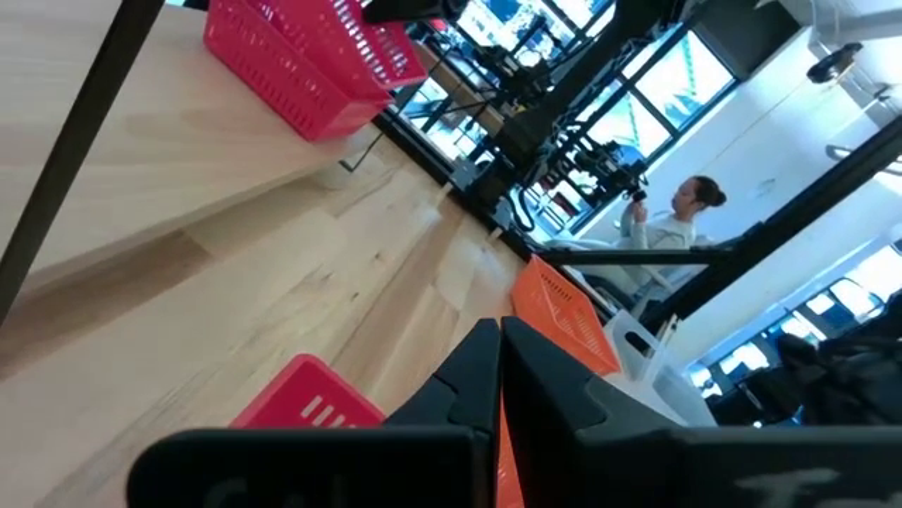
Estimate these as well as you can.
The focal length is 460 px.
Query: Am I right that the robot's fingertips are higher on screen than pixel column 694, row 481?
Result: yes
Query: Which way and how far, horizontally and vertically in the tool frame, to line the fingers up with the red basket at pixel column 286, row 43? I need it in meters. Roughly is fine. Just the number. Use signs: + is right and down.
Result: (-0.15, -0.10)
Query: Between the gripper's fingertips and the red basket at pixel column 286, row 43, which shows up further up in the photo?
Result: the red basket at pixel column 286, row 43
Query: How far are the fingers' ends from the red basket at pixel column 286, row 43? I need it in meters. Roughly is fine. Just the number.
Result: 0.37
